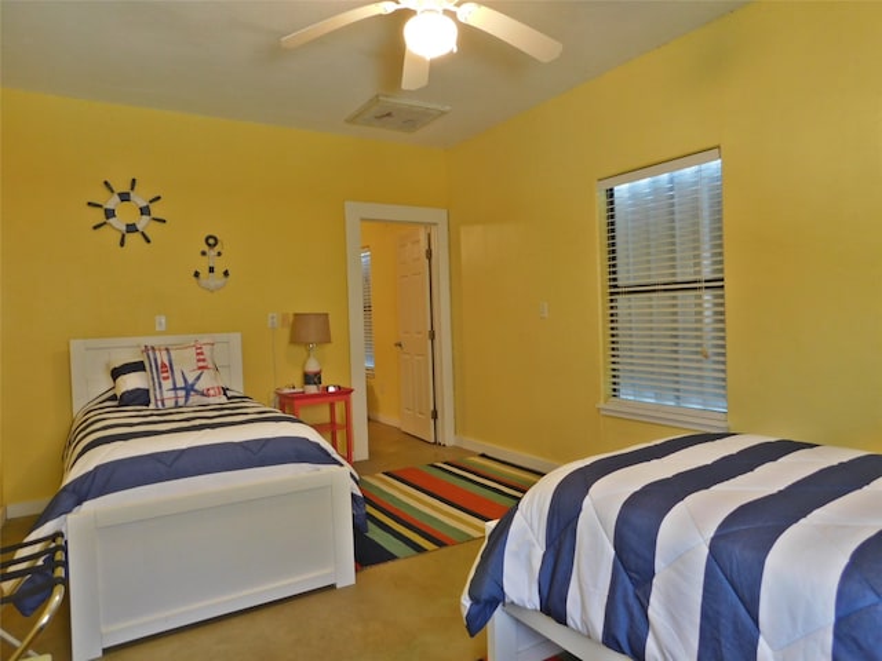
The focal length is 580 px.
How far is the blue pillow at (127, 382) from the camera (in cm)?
347.9
